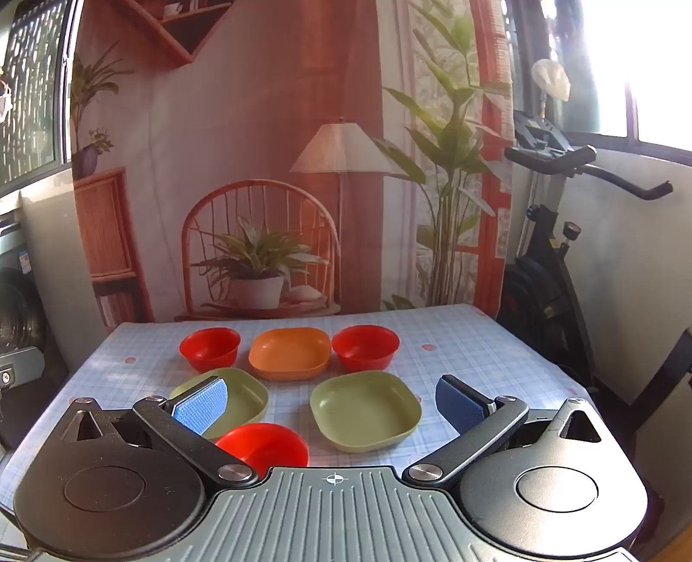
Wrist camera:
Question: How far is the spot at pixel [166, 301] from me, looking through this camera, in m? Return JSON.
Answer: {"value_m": 0.83}

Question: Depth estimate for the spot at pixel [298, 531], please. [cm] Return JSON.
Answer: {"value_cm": 4}

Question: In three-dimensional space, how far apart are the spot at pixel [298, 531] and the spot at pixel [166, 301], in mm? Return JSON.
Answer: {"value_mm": 906}

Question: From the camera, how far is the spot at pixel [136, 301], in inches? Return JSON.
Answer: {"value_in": 32}

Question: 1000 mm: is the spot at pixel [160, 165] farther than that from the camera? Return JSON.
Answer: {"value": false}

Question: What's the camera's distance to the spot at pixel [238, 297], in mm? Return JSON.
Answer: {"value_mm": 841}

